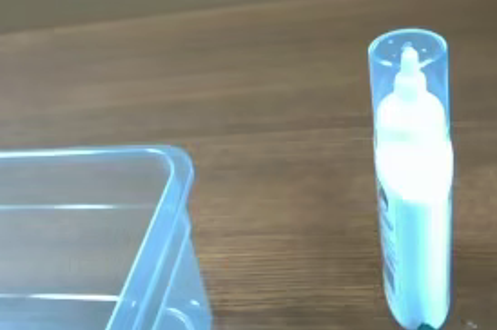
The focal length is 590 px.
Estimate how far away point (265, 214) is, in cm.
35.7
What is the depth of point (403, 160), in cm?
21.6
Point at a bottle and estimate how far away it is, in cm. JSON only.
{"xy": [421, 287], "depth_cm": 25.0}
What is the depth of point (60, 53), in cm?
59.7
